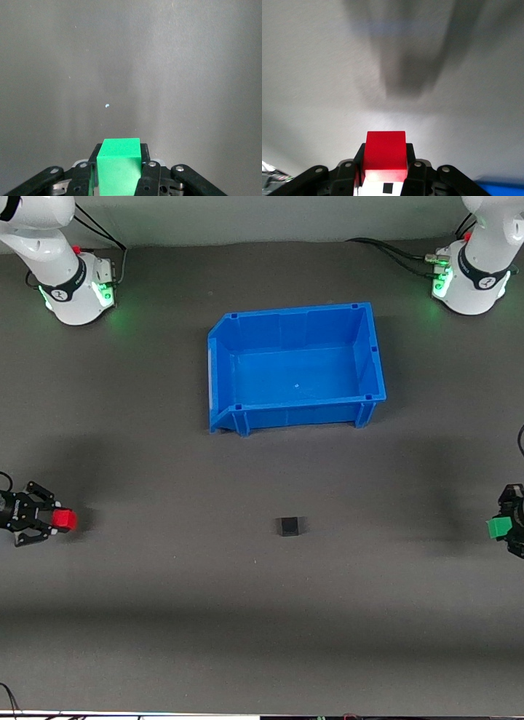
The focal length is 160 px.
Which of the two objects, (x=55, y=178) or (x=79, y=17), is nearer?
(x=55, y=178)

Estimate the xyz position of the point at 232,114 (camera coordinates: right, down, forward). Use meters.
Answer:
(0.158, 0.024, 0.249)

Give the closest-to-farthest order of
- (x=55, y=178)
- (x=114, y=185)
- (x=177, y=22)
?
(x=55, y=178)
(x=114, y=185)
(x=177, y=22)

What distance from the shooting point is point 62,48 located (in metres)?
0.24

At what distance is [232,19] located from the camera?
0.23m

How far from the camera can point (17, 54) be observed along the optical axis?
0.800 ft

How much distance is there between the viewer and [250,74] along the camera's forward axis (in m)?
0.24

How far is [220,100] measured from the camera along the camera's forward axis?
0.807 ft

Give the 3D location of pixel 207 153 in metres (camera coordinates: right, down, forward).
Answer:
(0.125, 0.089, 0.261)

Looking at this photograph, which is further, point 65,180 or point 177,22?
point 177,22

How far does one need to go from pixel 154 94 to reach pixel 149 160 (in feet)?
0.45

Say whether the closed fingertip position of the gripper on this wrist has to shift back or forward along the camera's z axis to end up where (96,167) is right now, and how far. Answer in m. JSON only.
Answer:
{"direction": "back", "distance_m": 0.040}

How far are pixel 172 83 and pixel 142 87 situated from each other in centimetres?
4.6

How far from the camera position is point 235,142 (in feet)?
0.84

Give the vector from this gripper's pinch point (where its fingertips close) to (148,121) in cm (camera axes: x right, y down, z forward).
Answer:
(3.6, -2.7, 9.1)

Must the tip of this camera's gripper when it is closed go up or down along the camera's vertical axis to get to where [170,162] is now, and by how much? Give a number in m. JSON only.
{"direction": "down", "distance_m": 0.044}

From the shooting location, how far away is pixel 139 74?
0.24 meters

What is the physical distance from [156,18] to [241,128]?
0.713ft

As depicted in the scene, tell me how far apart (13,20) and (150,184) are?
0.955ft

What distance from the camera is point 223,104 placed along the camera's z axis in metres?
0.25

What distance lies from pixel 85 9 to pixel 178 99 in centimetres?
19.3

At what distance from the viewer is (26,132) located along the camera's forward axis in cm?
26.5

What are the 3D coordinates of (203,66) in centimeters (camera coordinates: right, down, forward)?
(10.8, -5.1, 23.8)

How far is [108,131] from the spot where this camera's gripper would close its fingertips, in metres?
0.10

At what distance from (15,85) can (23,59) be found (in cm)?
4.5

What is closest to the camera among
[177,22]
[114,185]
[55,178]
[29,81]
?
[55,178]
